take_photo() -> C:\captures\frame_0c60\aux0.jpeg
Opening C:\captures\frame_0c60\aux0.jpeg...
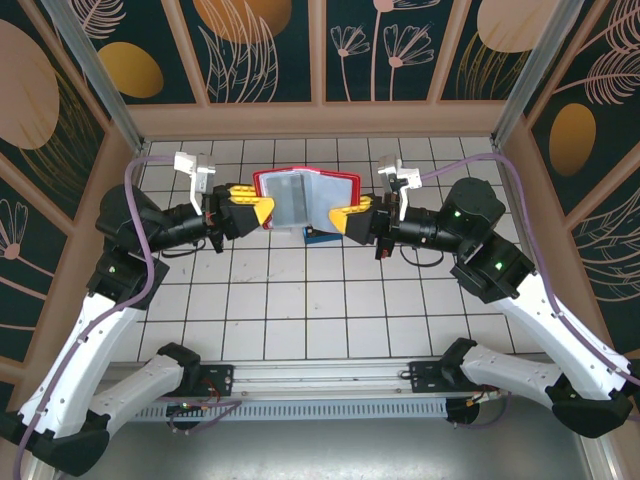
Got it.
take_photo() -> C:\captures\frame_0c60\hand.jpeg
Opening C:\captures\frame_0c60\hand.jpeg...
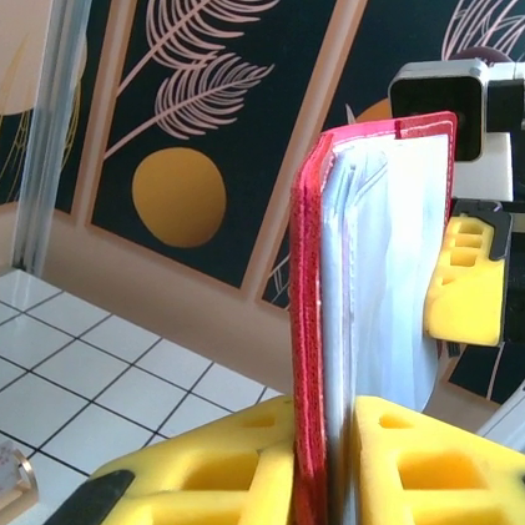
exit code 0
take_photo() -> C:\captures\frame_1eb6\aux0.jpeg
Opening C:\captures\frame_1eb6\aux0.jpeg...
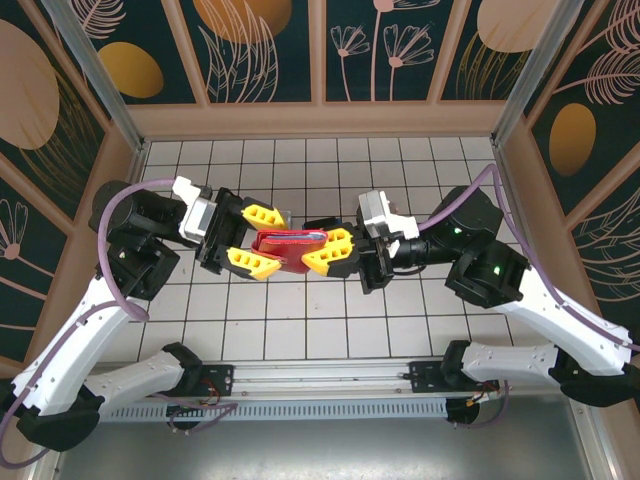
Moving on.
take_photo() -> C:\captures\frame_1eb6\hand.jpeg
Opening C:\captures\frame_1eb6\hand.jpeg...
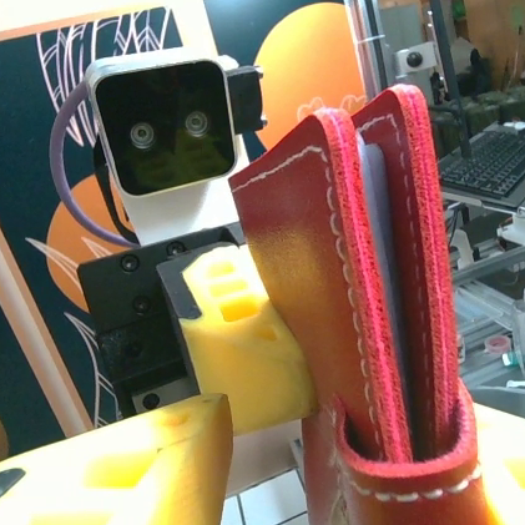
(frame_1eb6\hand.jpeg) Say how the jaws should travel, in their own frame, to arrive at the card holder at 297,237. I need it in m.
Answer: Head 0.005 m left, 0.037 m up and 0.004 m forward.
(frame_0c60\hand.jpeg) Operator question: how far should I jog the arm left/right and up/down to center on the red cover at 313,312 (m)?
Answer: 0.002 m left and 0.032 m up should do it.
